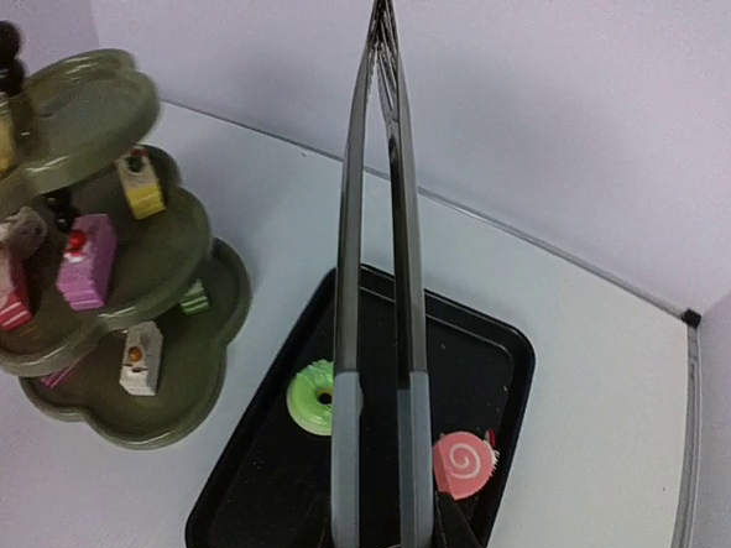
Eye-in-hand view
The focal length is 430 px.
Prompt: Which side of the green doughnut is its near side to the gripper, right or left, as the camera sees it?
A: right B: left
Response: A

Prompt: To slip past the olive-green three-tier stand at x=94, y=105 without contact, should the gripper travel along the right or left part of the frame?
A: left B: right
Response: B

